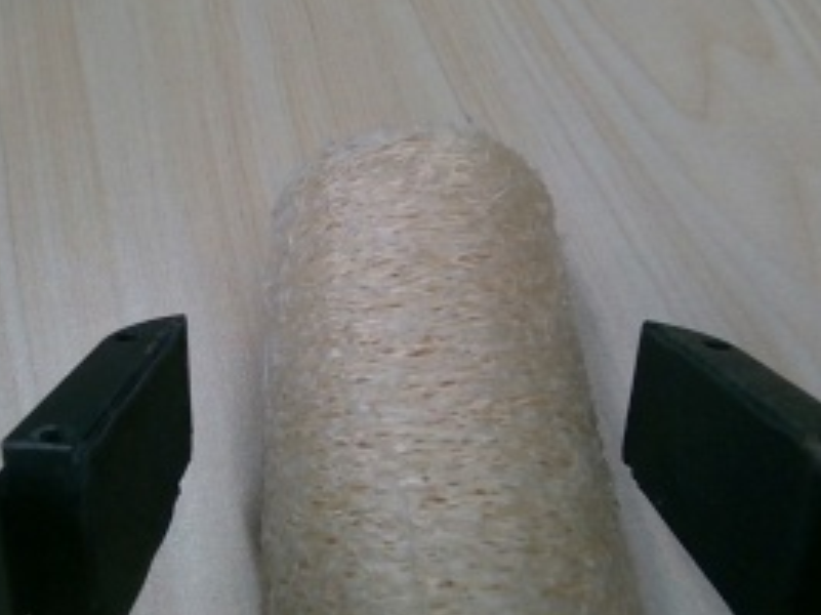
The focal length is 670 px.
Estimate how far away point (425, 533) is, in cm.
6.9
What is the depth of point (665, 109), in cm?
14.6
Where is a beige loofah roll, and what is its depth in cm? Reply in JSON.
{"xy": [447, 564], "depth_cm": 6.8}
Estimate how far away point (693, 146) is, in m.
0.142
